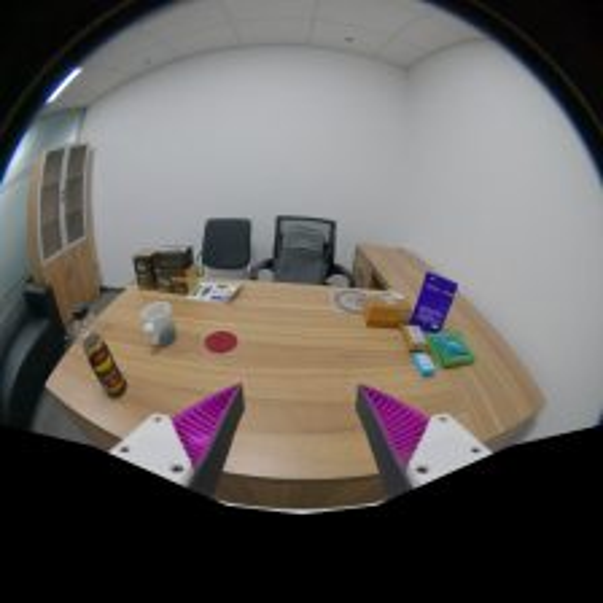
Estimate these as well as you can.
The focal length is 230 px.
the white cylindrical cup seen at (160, 324) z-depth (feet) = 1.7
the spot at (321, 251) z-depth (feet) = 5.0
the spot at (458, 278) z-depth (feet) = 3.7
the small teal packet seen at (453, 351) z-depth (feet) = 2.0
the spot at (337, 219) z-depth (feet) = 6.3
the spot at (273, 413) z-depth (feet) = 1.4
